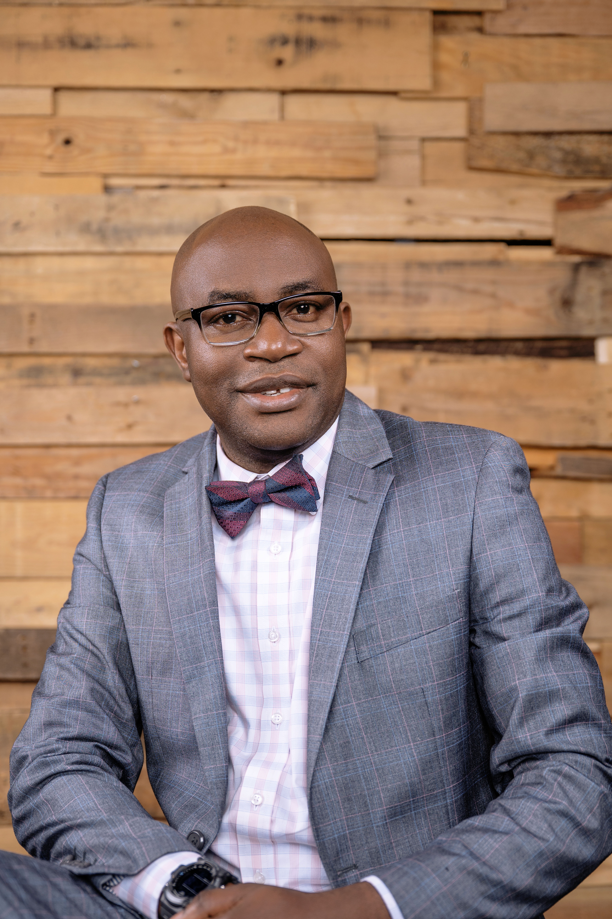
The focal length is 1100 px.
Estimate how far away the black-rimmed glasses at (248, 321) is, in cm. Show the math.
Edge pixels: (175, 319), (342, 298)
True span ~ 16.1 cm
Apparent span = sqrt((342 - 175)**2 + (319 - 298)**2) = 168 px
Depth = focal length * true span / apparent span = 1100 * 16.1 / 168 = 105.4 cm
